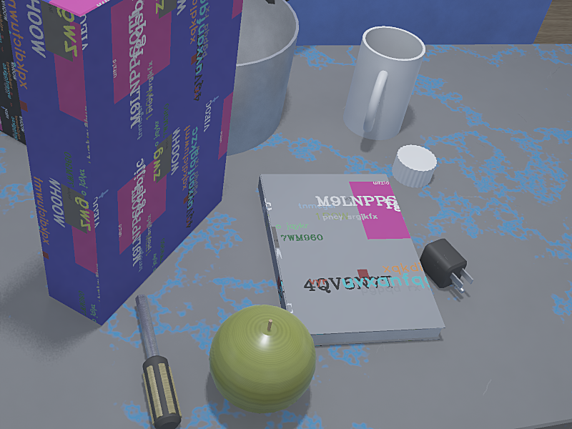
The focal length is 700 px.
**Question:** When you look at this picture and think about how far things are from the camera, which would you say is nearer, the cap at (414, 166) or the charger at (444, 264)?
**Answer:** The charger

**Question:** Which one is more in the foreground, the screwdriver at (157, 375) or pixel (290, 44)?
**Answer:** The screwdriver at (157, 375)

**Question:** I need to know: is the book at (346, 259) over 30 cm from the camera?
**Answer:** Yes

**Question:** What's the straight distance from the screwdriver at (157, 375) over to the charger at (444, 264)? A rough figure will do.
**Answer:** About 28 cm

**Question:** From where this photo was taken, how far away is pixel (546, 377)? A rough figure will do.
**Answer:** About 60 cm

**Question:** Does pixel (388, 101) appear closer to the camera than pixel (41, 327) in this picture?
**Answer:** No

